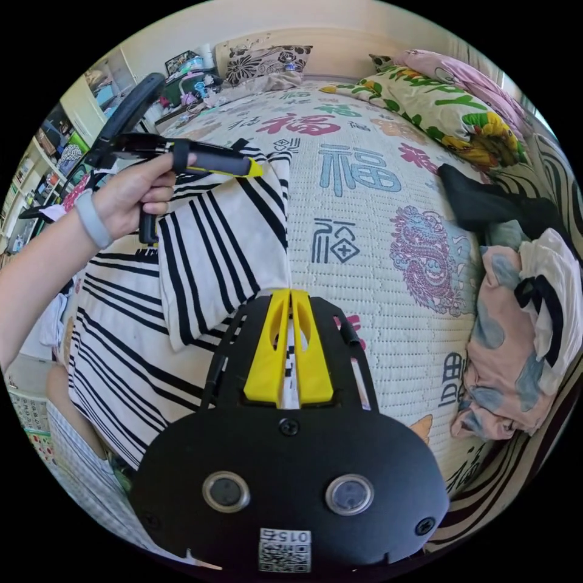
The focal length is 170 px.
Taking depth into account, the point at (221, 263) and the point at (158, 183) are 12.7 cm apart.
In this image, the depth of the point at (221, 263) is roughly 19.0 cm.
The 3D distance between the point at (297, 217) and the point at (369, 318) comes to 14.9 cm.
